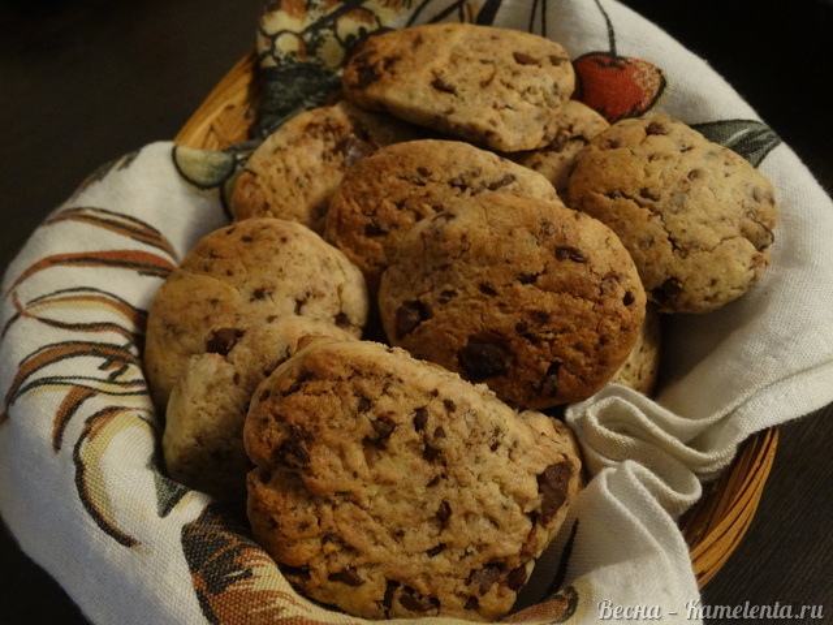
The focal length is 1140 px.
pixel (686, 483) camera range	315 mm
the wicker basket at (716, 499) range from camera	318 mm
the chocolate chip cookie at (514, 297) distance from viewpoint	312 mm
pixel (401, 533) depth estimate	284 mm
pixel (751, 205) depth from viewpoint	335 mm
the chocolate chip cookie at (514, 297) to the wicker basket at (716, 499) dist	81 mm
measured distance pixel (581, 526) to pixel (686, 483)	34 mm
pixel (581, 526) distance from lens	303 mm
